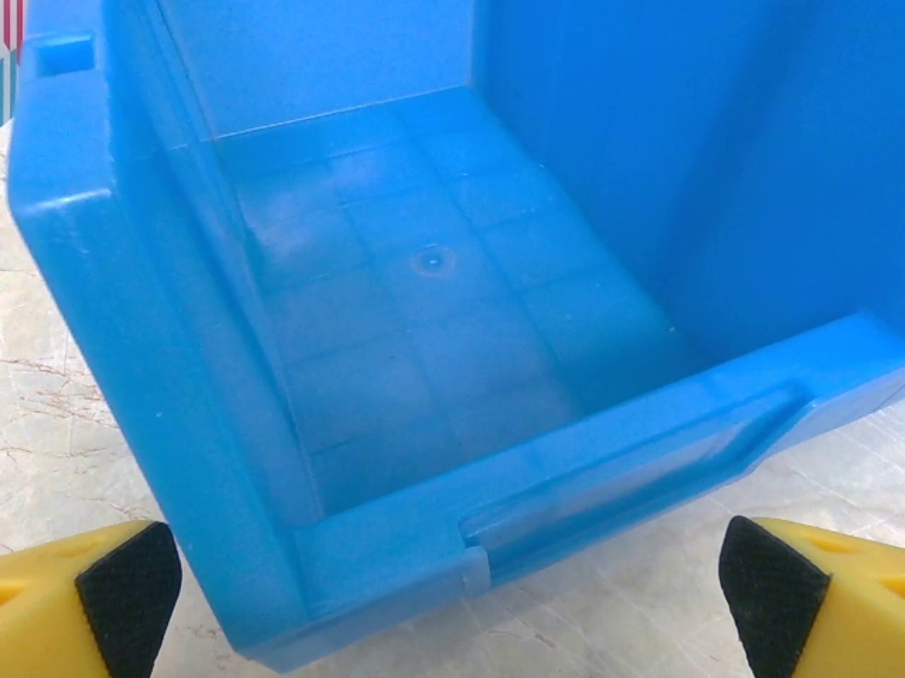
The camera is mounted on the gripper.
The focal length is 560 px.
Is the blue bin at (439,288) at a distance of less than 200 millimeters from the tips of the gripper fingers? yes
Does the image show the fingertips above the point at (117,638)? yes
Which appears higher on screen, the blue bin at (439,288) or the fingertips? the blue bin at (439,288)
